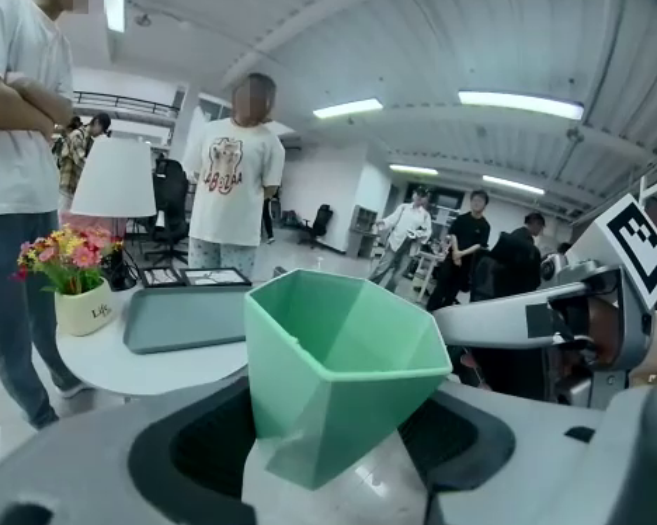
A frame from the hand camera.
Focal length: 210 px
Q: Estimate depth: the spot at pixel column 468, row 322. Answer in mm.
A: 117 mm
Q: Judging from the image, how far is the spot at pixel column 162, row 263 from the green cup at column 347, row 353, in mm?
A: 2690 mm
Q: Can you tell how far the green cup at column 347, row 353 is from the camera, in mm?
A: 98 mm
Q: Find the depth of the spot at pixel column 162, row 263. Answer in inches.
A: 79.7 in
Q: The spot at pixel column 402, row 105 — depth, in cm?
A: 272.3 cm
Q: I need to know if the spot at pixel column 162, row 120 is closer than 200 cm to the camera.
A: nope
